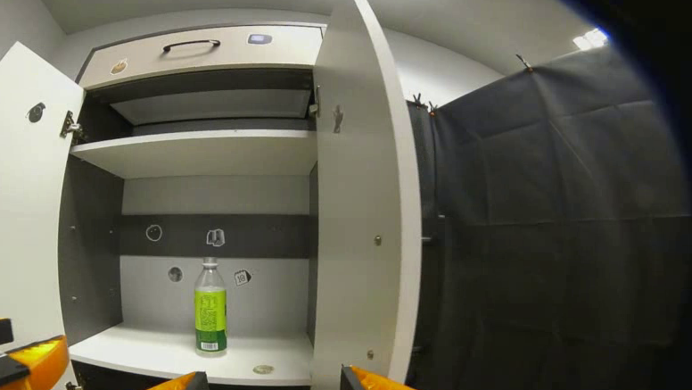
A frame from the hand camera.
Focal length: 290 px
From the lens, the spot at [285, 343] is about 21 inches away.
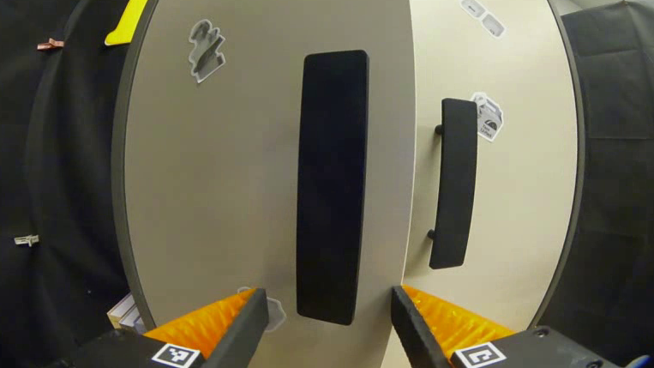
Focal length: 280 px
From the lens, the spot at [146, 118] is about 8 inches away.
